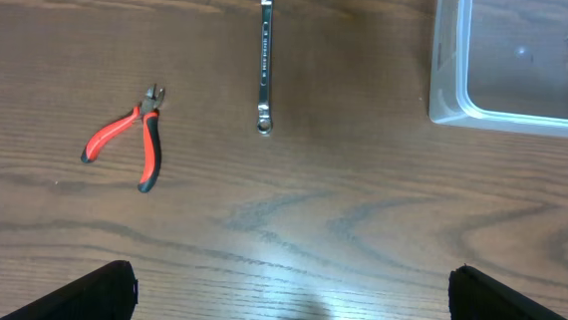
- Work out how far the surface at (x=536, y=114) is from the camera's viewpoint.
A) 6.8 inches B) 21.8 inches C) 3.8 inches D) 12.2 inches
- D
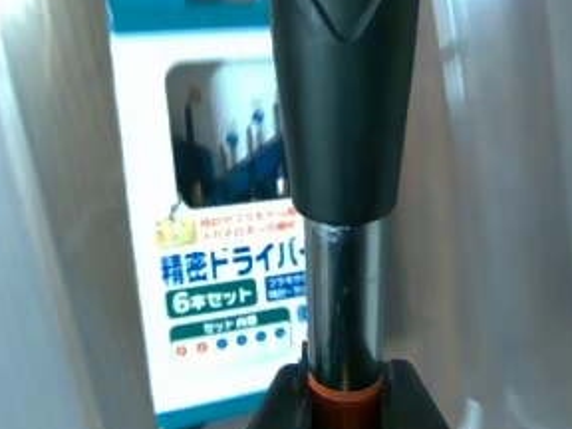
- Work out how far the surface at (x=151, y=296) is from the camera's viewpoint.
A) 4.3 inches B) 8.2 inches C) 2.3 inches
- B
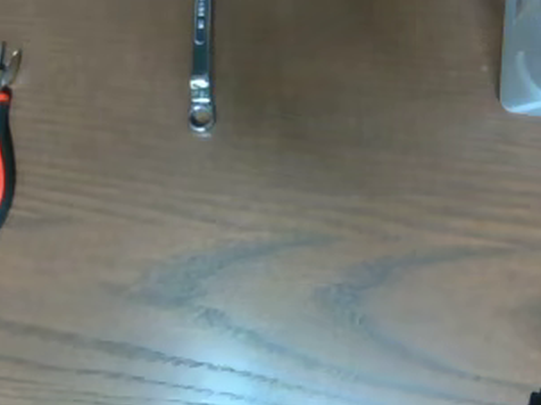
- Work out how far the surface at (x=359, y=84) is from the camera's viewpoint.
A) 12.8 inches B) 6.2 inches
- A
